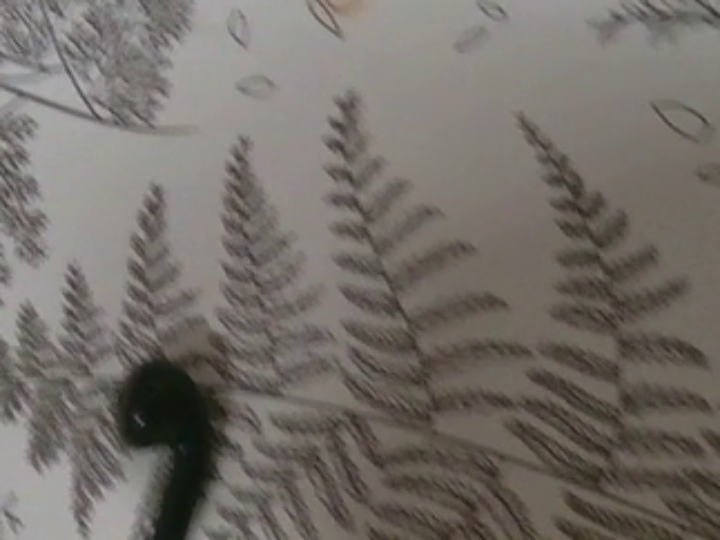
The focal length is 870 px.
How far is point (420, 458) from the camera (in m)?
0.131
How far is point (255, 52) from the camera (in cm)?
15.3
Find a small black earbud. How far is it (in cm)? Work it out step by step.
Location: (168, 411)
Edge pixels: (151, 362), (191, 523)
Span in pixels = sqrt((191 - 151)^2 + (523 - 362)^2) = 166 px
Real span: about 2.7 cm
Distance = focal length * real span / span in pixels = 870 * 2.7 / 166 = 14.2 cm
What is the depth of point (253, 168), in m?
0.150
